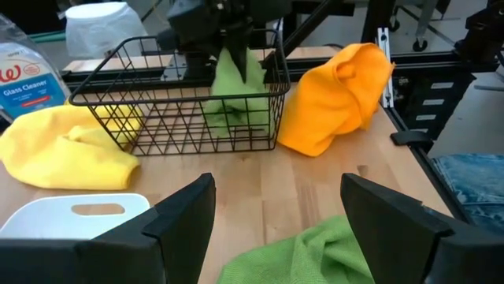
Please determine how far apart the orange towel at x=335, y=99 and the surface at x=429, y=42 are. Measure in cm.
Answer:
264.1cm.
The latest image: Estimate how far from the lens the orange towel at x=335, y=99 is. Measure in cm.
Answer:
36.3cm.
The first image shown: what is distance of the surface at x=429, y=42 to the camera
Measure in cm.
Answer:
234.3cm.
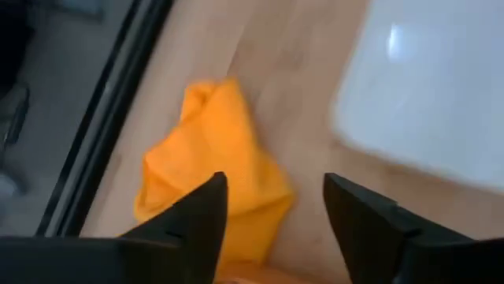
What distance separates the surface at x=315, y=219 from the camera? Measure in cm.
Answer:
23.9cm.
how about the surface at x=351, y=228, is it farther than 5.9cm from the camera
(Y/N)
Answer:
Y.
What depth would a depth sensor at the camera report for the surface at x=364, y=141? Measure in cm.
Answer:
23.5cm.
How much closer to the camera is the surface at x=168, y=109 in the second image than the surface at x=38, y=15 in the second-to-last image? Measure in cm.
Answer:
306.0cm.
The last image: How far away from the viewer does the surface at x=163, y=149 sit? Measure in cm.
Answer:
25.3cm.
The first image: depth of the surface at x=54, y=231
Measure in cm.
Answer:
27.6cm.
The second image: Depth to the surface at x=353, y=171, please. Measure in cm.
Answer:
23.7cm.
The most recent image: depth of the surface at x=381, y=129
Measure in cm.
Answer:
23.3cm.
